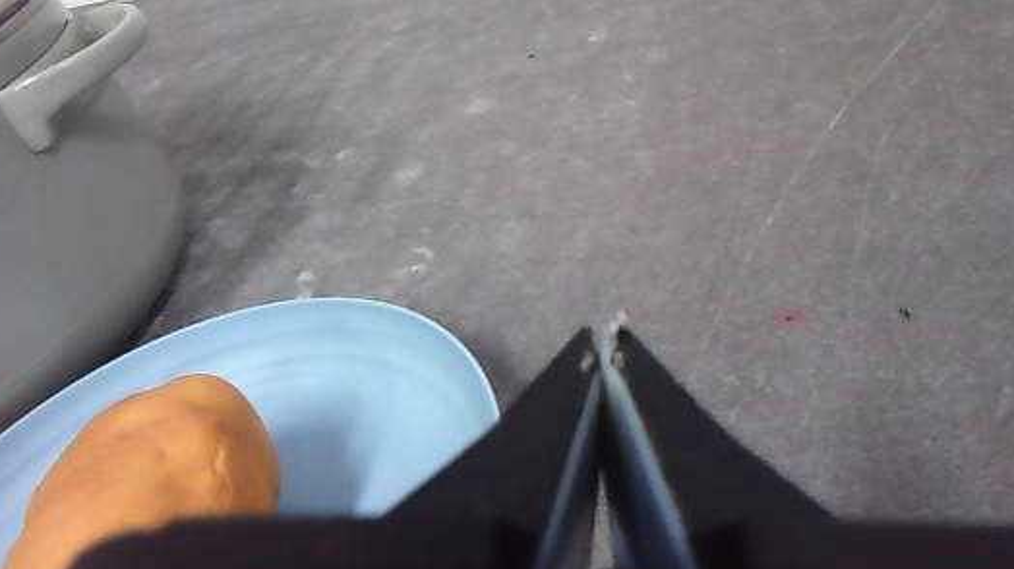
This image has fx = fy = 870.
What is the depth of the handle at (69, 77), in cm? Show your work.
Actual size ~ 5.9 cm
Edges: (14, 128), (140, 14)
Size in the image = sqrt((140 - 14)**2 + (128 - 14)**2) = 170 px
Depth = focal length * actual size / size in the image = 870 * 5.9 / 170 = 30.2 cm
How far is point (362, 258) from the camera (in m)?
0.38
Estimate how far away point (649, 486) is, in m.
0.09
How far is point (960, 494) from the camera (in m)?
0.23
